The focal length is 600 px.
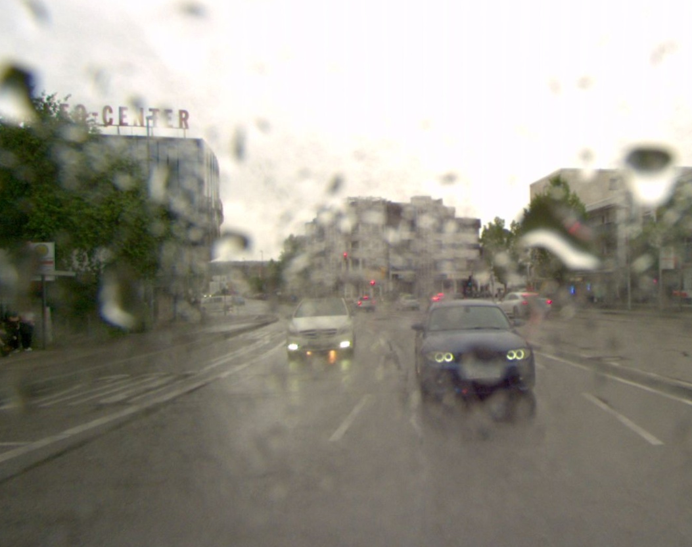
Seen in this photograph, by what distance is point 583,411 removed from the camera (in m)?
7.53

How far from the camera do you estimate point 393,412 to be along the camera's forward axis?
839 centimetres

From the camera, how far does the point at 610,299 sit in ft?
160

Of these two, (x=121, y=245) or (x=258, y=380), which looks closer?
(x=258, y=380)

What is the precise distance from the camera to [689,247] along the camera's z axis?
1464 inches

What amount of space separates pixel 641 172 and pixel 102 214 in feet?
192

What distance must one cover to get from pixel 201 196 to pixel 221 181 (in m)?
6.61

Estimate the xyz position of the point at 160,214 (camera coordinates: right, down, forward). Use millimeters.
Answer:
(-7437, -2407, 26426)

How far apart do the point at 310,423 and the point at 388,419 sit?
1045 millimetres

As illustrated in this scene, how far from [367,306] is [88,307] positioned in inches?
1335

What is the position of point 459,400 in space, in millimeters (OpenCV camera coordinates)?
(1652, 1797, 8249)

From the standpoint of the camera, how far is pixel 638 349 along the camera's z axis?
13935 mm

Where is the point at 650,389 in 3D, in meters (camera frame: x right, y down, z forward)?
(4.84, 1.83, 8.76)

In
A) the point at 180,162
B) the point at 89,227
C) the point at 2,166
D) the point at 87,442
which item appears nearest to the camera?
the point at 87,442

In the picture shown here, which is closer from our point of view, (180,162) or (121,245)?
(121,245)

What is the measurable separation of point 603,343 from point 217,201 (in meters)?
33.4

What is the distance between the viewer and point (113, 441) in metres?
7.90

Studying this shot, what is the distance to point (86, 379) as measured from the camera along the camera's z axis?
1396 cm

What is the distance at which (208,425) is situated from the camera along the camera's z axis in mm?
8444

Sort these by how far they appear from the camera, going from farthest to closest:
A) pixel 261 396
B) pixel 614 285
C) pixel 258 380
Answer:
pixel 614 285 > pixel 258 380 > pixel 261 396

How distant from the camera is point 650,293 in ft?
141

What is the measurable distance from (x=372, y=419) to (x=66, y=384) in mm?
8111

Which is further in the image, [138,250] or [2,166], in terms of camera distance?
[2,166]
